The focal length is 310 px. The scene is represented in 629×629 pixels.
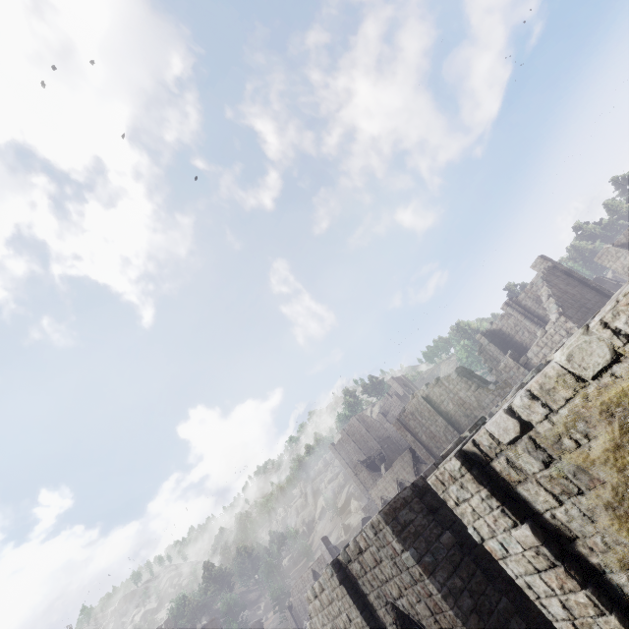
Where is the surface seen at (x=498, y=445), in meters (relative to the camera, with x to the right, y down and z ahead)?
(3.12, 2.22, 5.32)

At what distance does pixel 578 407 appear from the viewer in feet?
13.6

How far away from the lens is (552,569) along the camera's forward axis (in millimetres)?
4922

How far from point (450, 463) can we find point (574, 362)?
3.04 metres

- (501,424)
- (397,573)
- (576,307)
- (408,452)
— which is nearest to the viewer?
(501,424)

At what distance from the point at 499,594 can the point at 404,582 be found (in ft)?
7.50

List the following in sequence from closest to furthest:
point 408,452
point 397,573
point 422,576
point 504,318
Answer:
point 422,576 → point 397,573 → point 504,318 → point 408,452

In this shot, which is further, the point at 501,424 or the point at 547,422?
the point at 501,424

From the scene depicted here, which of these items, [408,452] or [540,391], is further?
[408,452]

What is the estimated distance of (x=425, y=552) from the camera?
7.89 metres

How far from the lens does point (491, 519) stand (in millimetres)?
5586

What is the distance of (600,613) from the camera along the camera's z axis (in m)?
4.54

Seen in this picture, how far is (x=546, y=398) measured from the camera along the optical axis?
4445 millimetres

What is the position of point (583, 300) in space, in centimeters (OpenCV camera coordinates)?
(2091, -111, 2447)

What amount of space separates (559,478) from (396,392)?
68207 mm

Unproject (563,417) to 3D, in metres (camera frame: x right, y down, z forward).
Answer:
(3.42, 1.41, 4.31)

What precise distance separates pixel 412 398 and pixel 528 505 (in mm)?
28984

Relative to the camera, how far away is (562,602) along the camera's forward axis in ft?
16.3

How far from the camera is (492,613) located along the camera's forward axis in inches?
285

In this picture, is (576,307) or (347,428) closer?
(576,307)

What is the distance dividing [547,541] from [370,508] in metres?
62.7

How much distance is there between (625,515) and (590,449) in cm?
91

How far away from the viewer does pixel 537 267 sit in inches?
1156
